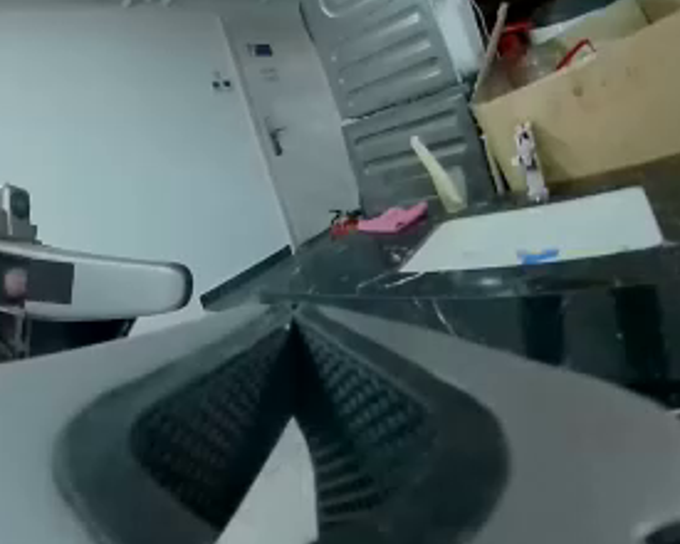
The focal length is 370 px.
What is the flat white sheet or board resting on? The flat white sheet or board is on the dark tabletop.
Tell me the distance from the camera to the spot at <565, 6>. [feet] ~3.8ft.
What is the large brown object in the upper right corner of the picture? An open cardboard box
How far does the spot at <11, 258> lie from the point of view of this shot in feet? ~0.5ft.
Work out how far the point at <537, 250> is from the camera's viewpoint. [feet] ~2.5ft.
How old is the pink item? The photo can't show how old the pink item is, so I can't tell.
